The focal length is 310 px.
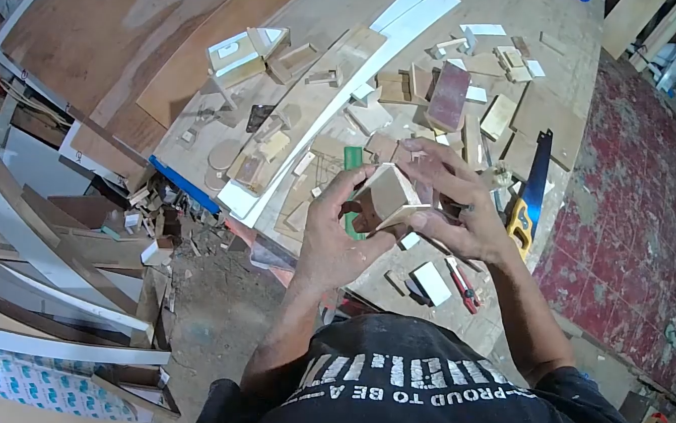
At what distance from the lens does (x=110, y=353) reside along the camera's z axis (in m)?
1.177

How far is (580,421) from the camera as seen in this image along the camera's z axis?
0.539 feet

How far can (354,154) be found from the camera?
0.796m

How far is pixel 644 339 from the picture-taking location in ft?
3.808

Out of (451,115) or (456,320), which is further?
(451,115)

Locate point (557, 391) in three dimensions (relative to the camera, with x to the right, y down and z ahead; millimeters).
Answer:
(261, 212, 254)

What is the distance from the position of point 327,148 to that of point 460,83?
428 mm

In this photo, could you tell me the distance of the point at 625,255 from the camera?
129.7cm

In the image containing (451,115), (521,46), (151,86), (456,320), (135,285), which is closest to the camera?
(456,320)

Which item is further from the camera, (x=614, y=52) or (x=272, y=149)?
(x=614, y=52)

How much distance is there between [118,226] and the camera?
131.0 cm

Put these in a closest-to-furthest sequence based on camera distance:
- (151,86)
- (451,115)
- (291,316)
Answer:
(291,316), (451,115), (151,86)

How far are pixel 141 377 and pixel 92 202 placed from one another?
0.957 m

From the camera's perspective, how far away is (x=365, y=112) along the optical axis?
799 millimetres

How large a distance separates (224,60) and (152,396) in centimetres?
168.2

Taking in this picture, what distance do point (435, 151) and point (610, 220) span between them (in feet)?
6.113

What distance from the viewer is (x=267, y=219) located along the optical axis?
781 millimetres

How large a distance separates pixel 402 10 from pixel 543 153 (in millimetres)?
665

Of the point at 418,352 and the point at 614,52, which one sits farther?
the point at 614,52

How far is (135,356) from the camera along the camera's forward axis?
1.255 metres

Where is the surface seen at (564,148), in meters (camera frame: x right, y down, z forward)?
(0.708, -0.221, 0.782)

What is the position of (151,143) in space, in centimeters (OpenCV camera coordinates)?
(-87.1, -33.4, 123.3)

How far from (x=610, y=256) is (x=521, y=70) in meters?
1.320
